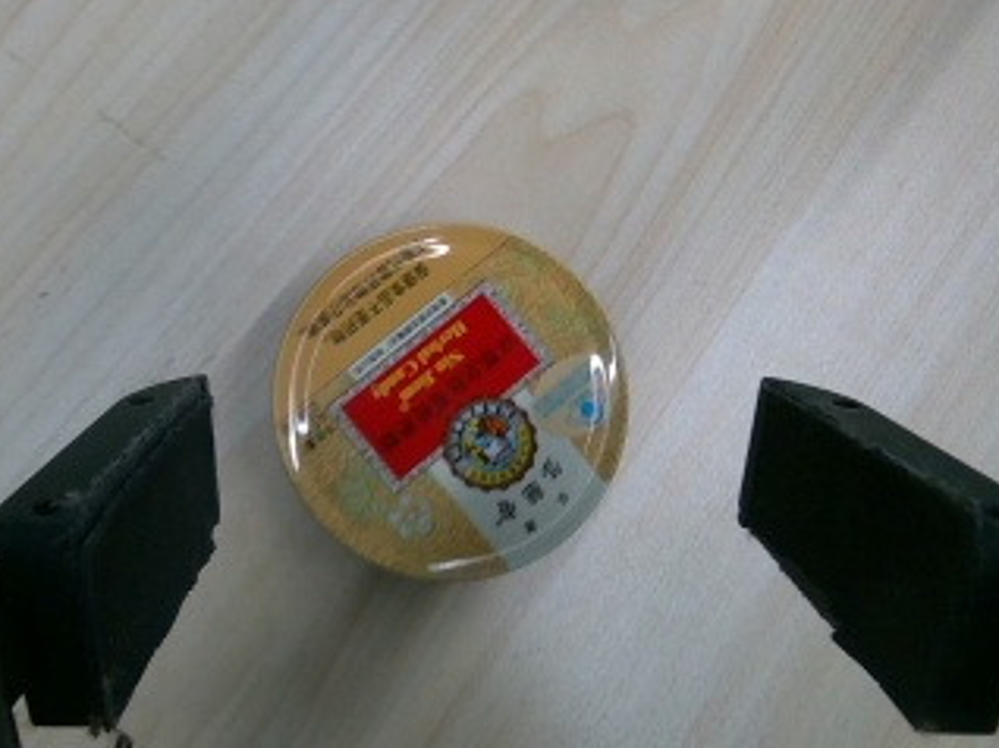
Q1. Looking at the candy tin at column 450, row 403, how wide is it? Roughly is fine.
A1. 7 cm

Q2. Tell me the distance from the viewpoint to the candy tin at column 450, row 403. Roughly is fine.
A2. 13 cm

